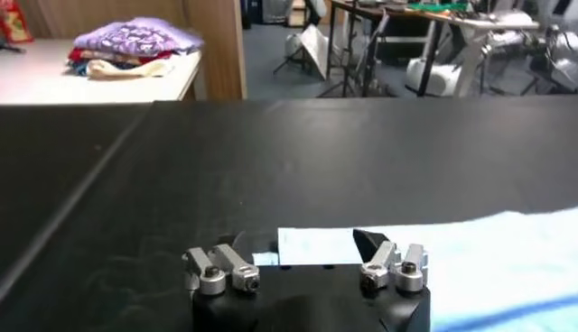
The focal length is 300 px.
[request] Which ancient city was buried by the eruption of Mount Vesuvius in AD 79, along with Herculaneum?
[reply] Pompeii
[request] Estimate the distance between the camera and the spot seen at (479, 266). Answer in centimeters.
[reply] 25.7 centimetres
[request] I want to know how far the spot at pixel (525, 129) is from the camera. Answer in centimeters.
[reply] 49.4 centimetres
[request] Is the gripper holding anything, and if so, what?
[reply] Nothing visible between its fingers.
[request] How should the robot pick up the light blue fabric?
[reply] Pinch an edge gently and lift slowly.
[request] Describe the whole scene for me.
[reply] A gripper with two metal-jointed fingers is over a black surface, with a light blue cloth lying at the right. Behind it, a pile of folded fabric with a purple patterned piece on top sits on a white table at the left. Further back is a cluttered room with desks, stands and other equipment on a grey floor.
